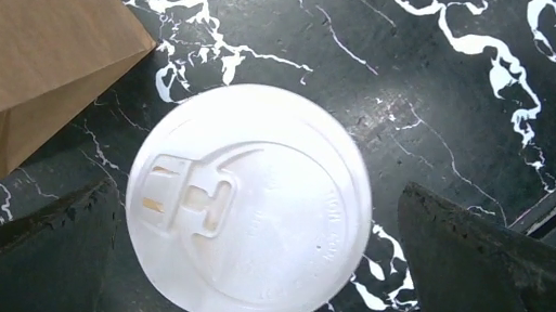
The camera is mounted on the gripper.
Question: Left/right offset of the round white sip lid seen at [248, 193] with respect to the end effector in m?
Answer: 0.003 m to the left.

Question: How far is the round white sip lid seen at [248, 193] from where the picture was taken in m?
Answer: Approx. 0.161 m.

